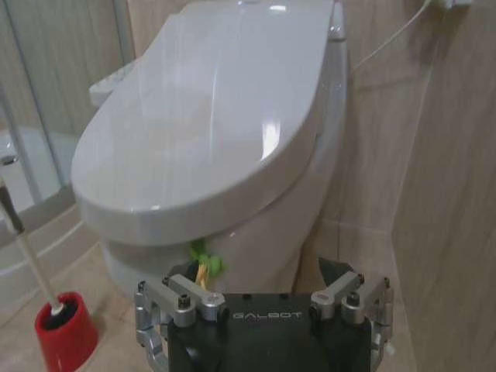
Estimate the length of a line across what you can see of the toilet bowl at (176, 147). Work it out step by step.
Physical span ≈ 52.1 cm
Edge pixels: (76, 149), (338, 146)
Span in pixels = √((338 − 76)² + (149 − 146)²) = 262 px
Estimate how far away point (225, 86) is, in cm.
43.2
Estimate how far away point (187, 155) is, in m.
0.329
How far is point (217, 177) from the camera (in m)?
0.296
